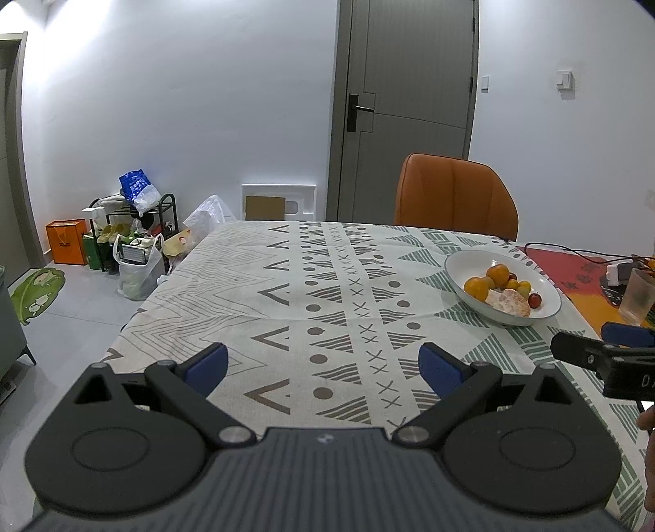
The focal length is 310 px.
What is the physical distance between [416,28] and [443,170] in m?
1.228

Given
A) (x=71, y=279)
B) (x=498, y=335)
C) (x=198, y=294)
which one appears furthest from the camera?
(x=71, y=279)

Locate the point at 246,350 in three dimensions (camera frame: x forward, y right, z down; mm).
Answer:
(316, -85, 83)

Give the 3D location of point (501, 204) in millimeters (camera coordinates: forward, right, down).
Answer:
(896, 600, -234)

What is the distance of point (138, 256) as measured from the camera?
151.6 cm

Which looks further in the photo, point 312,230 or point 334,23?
point 334,23

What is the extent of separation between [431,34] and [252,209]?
1.589 m

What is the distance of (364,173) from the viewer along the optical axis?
1779 mm

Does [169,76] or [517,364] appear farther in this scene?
[169,76]

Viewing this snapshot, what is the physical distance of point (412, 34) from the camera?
1.355 m

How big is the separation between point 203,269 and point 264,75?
60.43 inches

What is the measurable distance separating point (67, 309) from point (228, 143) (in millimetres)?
1472

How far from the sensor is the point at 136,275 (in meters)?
1.516

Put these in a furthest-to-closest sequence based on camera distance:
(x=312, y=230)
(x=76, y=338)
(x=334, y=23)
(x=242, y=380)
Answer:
(x=334, y=23), (x=76, y=338), (x=312, y=230), (x=242, y=380)

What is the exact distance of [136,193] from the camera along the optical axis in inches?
62.13

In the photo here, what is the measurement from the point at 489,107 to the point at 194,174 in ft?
6.076

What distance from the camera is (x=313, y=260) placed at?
20.06 inches

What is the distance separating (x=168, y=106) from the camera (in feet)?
4.949

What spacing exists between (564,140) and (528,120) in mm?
285

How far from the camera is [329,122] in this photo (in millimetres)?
1632

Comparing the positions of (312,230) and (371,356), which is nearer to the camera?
(371,356)

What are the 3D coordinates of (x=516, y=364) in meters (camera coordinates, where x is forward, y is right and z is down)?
(0.308, 0.235, 0.111)

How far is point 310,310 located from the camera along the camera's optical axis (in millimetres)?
390
